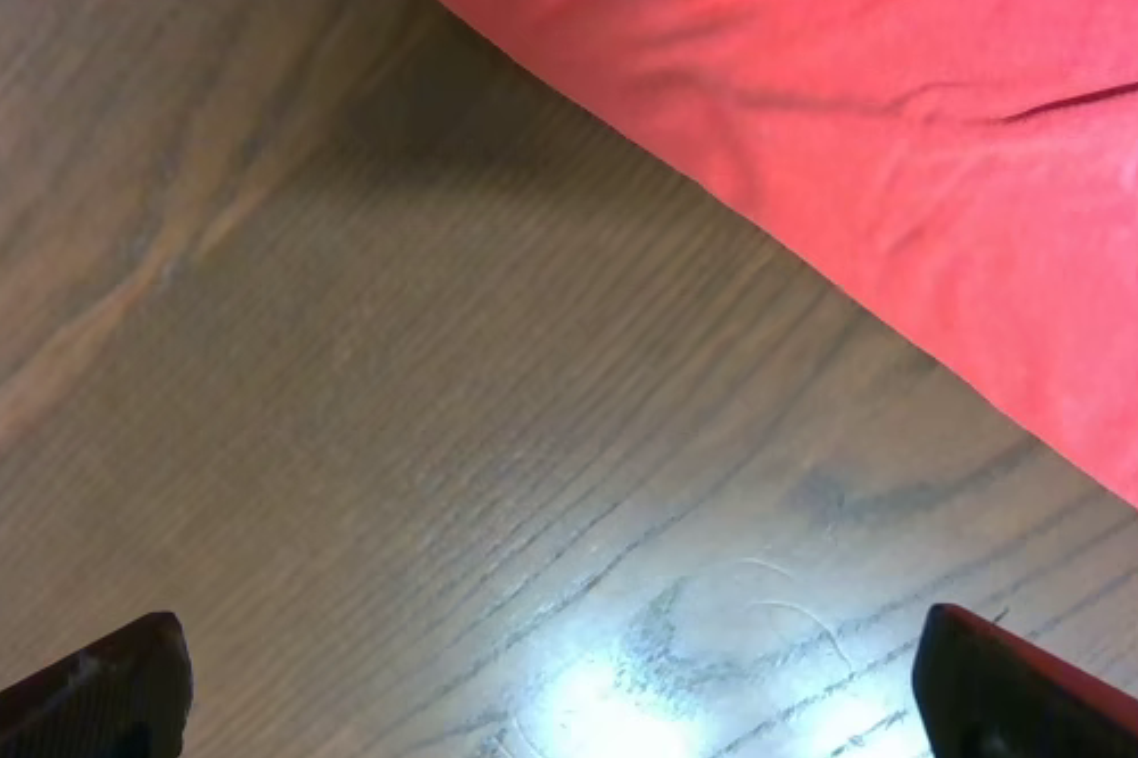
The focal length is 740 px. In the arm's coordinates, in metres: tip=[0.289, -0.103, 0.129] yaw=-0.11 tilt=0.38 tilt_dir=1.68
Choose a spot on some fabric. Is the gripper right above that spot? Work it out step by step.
Fabric: at (1000, 151)
Spot straight below the gripper: (586, 485)
Gap right in the picture ≈ 0.118 m
Gap up in the picture ≈ 0.101 m
Picture right, in the arm's axes = (cos(yaw), sin(yaw)) = (cos(-0.11), sin(-0.11)) = (0.994, -0.110)
Picture up, in the arm's axes = (-sin(yaw), cos(yaw)) = (0.110, 0.994)
Move = gap right × picture right + gap up × picture up = 0.118 × (0.994, -0.110) + 0.101 × (0.110, 0.994) = (0.128, 0.087) m
Goal = tip + move = (0.289, -0.103) + (0.128, 0.087) = (0.417, -0.016) m
Distance to move = √(0.128² + 0.087²) = 0.155 m
Lined up (within 0.02 m)? 0.155 ≥ 0.02, so no
